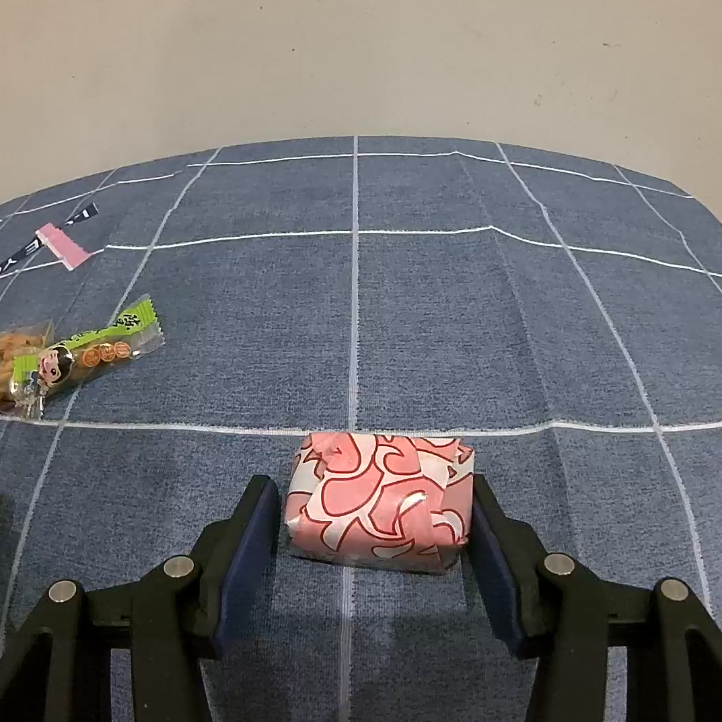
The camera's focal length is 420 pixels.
Judging by the image, how wide do you think the pink snack seen at 369,498 is in cm? Number only.
5
Please tell me the depth of the pink snack seen at 369,498 as seen from the camera. [cm] Number only.
10
